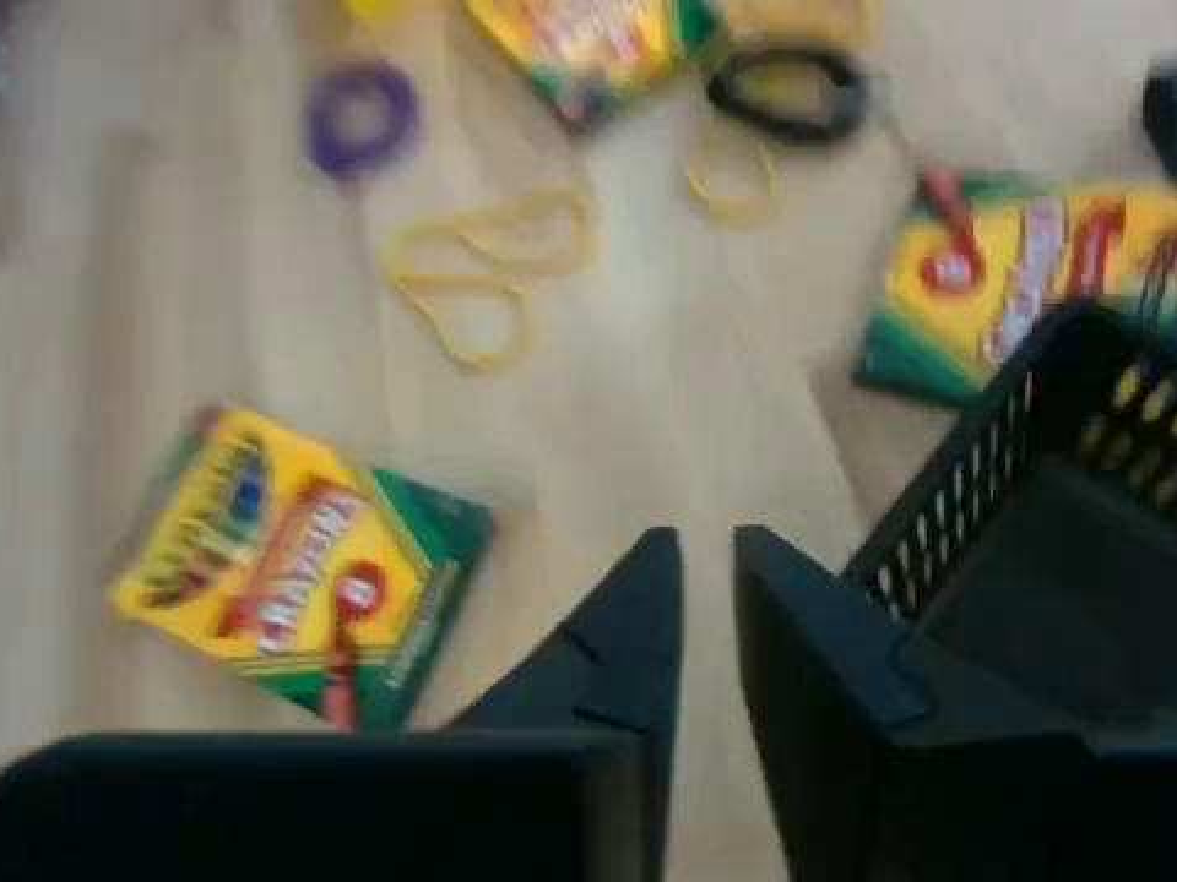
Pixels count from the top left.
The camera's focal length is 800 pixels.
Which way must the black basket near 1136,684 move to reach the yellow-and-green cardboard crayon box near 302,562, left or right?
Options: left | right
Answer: left
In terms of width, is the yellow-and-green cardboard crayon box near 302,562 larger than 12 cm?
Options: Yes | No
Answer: No
